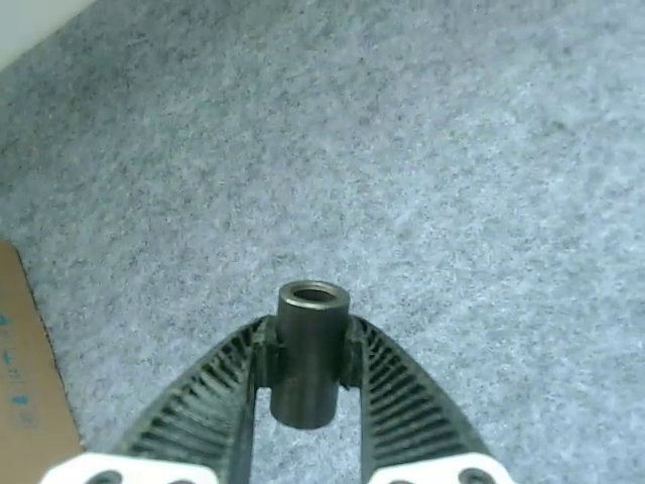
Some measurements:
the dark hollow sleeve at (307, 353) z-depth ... 11.5 cm.
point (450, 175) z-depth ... 20.5 cm.
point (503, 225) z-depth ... 19.2 cm.
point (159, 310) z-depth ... 22.9 cm.
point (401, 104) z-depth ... 22.4 cm.
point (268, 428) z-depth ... 19.6 cm.
